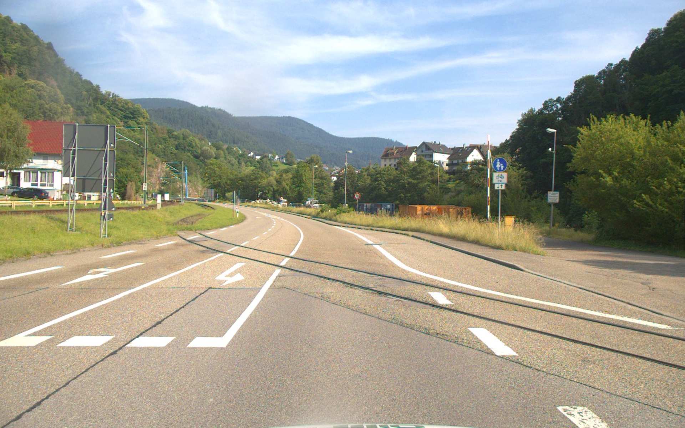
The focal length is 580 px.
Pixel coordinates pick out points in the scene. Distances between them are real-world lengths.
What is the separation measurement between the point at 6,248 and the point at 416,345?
1521 cm

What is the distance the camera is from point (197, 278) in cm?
1216

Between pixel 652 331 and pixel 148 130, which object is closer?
pixel 652 331

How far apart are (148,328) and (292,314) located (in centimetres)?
197

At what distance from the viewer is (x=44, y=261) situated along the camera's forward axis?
16234mm

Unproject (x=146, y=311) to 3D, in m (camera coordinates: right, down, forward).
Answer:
(-2.84, 1.36, 8.12)

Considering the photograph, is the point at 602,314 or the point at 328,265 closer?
the point at 602,314

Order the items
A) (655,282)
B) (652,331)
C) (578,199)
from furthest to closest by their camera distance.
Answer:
(578,199) → (655,282) → (652,331)

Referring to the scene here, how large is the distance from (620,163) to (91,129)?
26.1 metres

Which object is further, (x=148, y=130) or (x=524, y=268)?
(x=148, y=130)

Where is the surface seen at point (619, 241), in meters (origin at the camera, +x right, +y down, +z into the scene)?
(14.65, 1.60, 31.03)

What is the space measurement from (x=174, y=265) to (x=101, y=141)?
41.9ft

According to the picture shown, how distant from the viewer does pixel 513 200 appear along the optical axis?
58.5 metres

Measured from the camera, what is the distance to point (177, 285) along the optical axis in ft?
36.1

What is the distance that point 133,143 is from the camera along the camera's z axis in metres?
53.8

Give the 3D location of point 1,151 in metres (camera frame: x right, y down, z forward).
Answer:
(-41.87, -6.80, 69.62)

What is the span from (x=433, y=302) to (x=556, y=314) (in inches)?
75.9

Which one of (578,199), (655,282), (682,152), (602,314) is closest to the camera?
(602,314)

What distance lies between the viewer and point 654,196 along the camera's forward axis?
2831 centimetres

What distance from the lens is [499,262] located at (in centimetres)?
1711

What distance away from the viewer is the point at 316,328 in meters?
7.14

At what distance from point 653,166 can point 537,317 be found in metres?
25.0

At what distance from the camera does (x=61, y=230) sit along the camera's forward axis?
24256 mm
